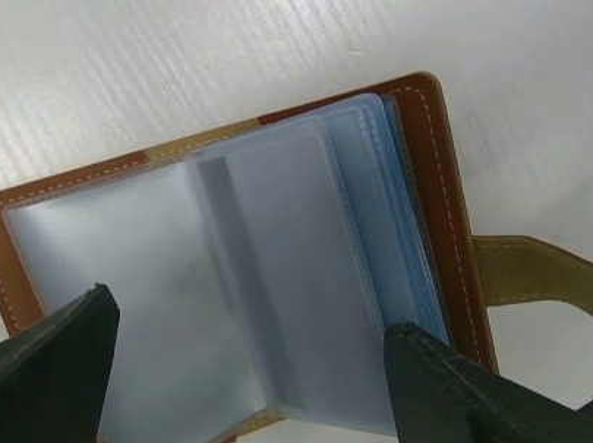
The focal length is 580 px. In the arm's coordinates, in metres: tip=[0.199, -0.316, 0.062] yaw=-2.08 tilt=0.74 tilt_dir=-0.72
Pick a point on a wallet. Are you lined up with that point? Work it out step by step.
Wallet: at (258, 246)
Spot straight below the gripper: (230, 308)
Gap right in the image ≈ 0.007 m
Gap up in the image ≈ 0.021 m
Image right, in the arm's axes = (cos(yaw), sin(yaw)) = (cos(-2.08), sin(-2.08)) = (-0.487, -0.873)
Image up, in the arm's axes = (-sin(yaw), cos(yaw)) = (0.873, -0.487)
Move = gap right × image right + gap up × image up = 0.007 × (-0.487, -0.873) + 0.021 × (0.873, -0.487) = (0.015, -0.016) m
New position = tip + move = (0.199, -0.316) + (0.015, -0.016) = (0.214, -0.332) m
Distance to move = √(0.015² + (-0.016)²) = 0.022 m
Lined up (within 0.02 m)? 0.022 ≥ 0.02, so no
